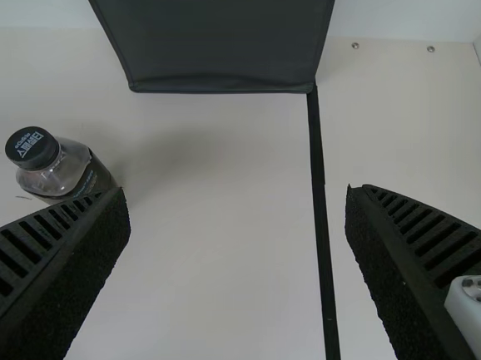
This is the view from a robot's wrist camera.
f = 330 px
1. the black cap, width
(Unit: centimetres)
~4.2 cm.
